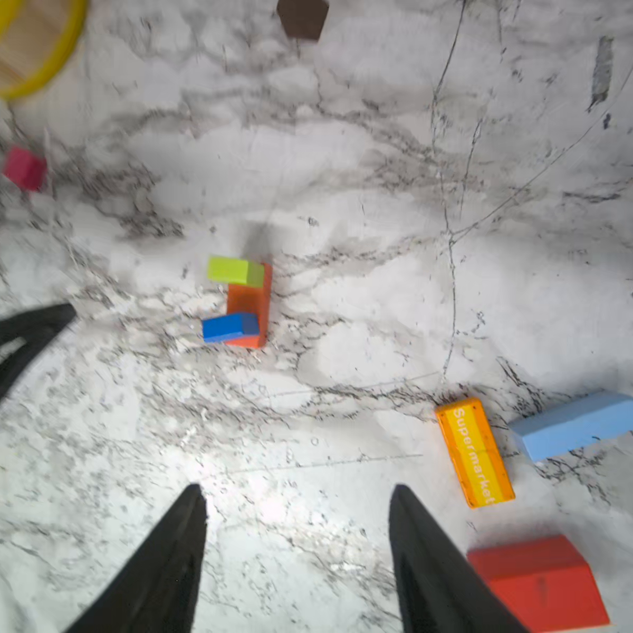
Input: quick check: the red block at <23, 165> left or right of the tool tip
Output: left
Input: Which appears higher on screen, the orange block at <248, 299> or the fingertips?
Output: the orange block at <248, 299>
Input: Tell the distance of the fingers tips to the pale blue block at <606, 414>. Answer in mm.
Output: 194 mm
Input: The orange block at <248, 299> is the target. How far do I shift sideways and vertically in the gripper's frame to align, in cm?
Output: left 3.5 cm; down 2.9 cm
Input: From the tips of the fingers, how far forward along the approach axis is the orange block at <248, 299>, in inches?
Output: 7.0 in
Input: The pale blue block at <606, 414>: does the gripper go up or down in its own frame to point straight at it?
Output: down
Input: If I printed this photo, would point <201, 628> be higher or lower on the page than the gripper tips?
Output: lower
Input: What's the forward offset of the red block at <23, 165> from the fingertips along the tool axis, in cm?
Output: 29.7 cm
